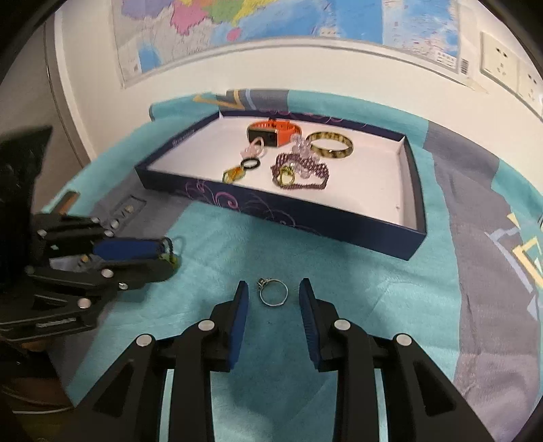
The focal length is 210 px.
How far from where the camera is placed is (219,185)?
160 mm

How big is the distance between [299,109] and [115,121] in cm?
81.1

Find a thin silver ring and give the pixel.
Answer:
(273,292)

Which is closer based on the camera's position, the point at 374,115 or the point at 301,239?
the point at 301,239

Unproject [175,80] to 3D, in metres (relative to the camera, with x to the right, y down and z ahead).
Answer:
(-0.253, -0.400, 0.384)

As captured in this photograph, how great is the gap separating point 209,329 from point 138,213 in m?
0.182

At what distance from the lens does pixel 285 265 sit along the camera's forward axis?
5.61 inches

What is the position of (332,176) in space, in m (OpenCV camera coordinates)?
(0.061, -0.060, 0.202)

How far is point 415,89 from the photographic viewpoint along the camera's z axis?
215 mm

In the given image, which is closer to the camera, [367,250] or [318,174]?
[367,250]

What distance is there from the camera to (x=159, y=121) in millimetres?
431

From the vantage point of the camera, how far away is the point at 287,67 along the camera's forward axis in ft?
0.947

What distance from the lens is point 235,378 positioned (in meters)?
0.096

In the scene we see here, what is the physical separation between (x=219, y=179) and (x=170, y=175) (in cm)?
5.3

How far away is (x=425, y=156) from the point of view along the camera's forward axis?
0.719 feet

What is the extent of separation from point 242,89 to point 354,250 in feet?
1.272

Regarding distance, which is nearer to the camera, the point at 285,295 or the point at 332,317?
the point at 332,317

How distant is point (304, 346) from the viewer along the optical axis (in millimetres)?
106
